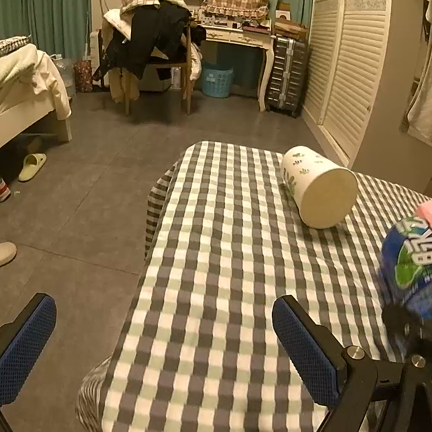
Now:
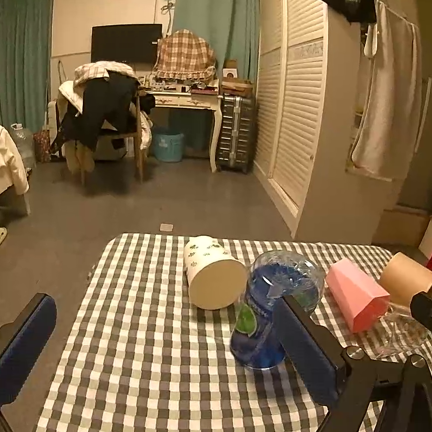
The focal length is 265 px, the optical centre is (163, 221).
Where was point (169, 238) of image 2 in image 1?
[255, 150]
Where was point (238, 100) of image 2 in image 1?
[291, 42]
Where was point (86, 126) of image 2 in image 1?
[134, 53]
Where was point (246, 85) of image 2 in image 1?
[300, 29]
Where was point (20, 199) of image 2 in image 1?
[61, 124]
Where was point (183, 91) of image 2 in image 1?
[234, 27]
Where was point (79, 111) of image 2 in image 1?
[126, 38]
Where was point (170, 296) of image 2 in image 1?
[270, 208]
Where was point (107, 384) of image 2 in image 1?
[214, 309]
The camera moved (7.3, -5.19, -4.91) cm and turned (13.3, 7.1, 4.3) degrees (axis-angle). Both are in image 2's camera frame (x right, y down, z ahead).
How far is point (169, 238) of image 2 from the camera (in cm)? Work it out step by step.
In image 1: (255, 150)
Lens distortion: too large to triangulate
Depth by eye ≈ 44.3 cm
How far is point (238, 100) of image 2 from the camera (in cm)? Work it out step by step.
In image 1: (291, 42)
Lens distortion: too large to triangulate
Depth by eye ≈ 207.7 cm
